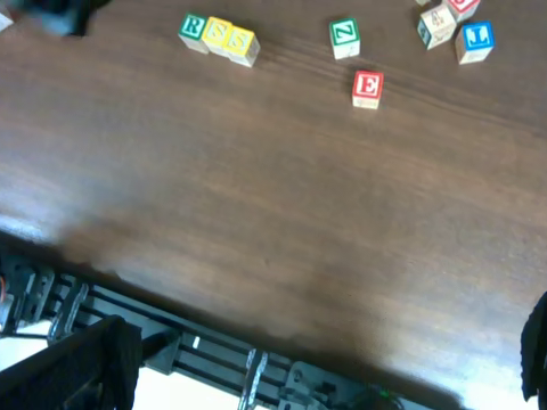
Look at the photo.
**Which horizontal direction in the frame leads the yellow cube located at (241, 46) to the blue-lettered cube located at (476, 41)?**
right

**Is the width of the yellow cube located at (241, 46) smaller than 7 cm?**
yes

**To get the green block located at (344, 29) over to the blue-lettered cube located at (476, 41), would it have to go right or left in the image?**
right

